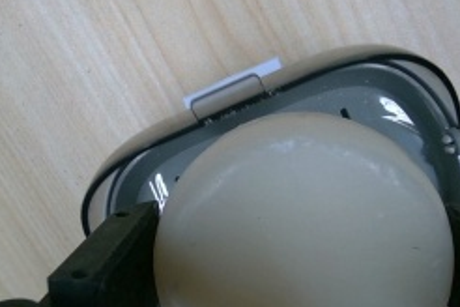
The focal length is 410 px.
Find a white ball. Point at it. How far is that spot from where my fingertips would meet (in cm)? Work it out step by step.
Where the fingertips would meet: at (295, 225), depth ≈ 11.2 cm
White ball: at (303, 253), depth ≈ 7.8 cm
Forward = object depth − fingertip depth = 7.8 − 11.2 = -3.4 cm
Right of the fingertips ≈ -0.1 cm
Down from the fingertips ≈ 0.3 cm
Total distance = √(forward² + right² + down²) = √((-3.4)² + (-0.1)² + 0.3²) = 3.4 cm
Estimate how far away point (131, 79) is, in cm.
17.1
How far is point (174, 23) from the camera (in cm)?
16.6
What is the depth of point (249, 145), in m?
0.077
